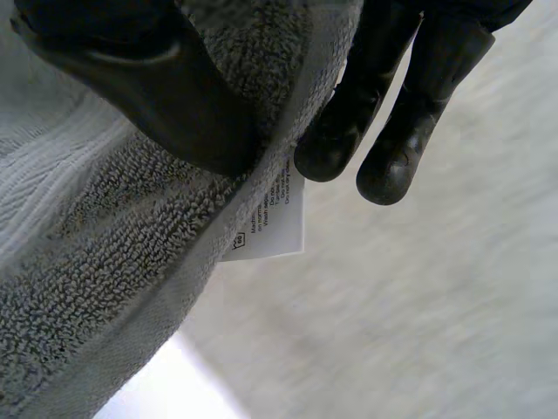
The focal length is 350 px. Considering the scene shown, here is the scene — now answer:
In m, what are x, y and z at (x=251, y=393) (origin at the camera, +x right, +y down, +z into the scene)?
(-0.040, 0.306, 0.561)

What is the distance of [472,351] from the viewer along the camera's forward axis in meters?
0.49

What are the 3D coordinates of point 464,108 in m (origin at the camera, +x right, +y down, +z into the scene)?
(0.270, -0.140, 0.489)

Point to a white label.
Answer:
[271, 218]

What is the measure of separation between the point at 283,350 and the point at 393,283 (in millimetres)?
203

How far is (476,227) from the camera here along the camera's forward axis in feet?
1.59

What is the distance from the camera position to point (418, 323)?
0.50 metres

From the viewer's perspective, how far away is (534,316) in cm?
46.9

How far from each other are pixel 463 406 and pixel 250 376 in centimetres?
31.9

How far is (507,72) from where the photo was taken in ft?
1.56

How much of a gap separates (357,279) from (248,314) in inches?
7.29

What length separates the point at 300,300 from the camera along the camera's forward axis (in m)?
0.54

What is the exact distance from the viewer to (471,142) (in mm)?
487

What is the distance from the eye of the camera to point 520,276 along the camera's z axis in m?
0.47

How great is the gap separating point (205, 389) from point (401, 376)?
0.30 meters
